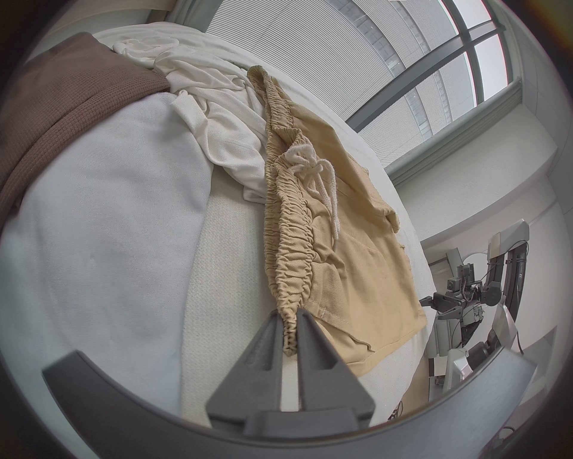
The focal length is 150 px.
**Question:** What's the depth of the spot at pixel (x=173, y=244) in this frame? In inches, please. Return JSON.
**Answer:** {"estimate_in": 3.0}

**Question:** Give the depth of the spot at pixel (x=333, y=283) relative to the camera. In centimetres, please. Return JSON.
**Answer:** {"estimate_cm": 11.0}

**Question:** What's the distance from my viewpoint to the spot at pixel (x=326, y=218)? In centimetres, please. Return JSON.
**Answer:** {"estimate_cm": 13.7}

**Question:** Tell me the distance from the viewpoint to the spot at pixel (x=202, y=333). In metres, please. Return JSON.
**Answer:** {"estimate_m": 0.072}

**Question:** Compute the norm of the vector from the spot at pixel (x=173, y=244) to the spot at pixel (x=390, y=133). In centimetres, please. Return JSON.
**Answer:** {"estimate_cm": 176.2}

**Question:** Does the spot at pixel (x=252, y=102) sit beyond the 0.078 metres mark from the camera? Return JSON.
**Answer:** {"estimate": true}

